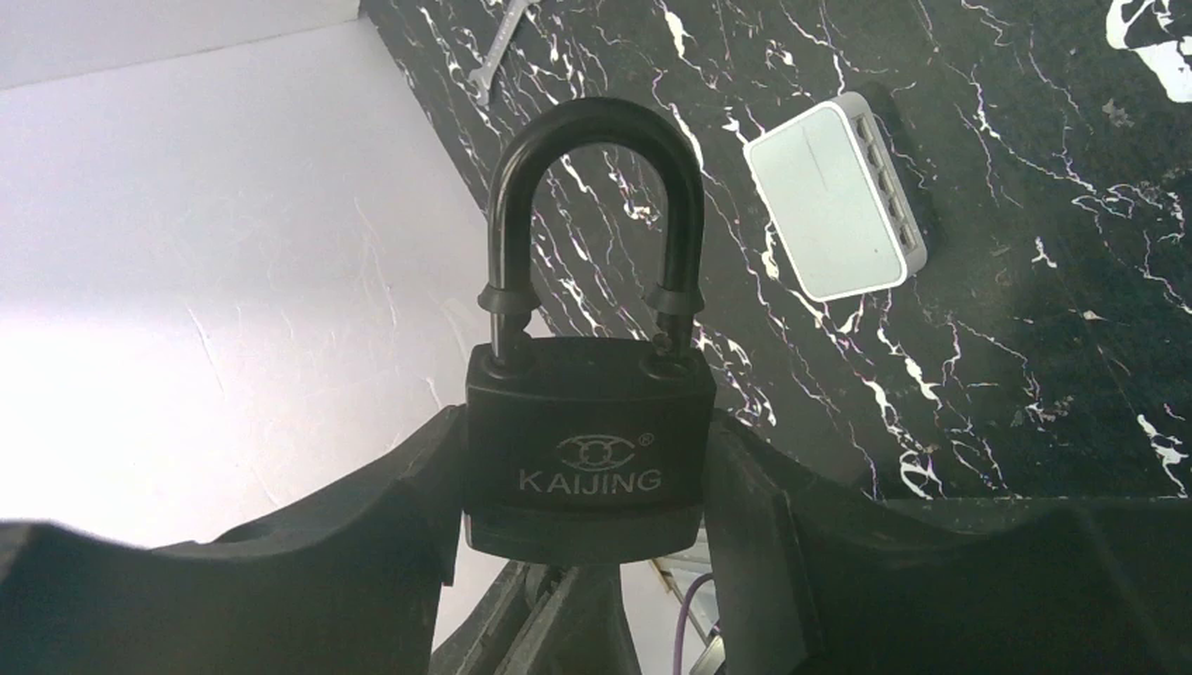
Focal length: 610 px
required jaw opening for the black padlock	42 mm.
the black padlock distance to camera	126 mm.
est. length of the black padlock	99 mm.
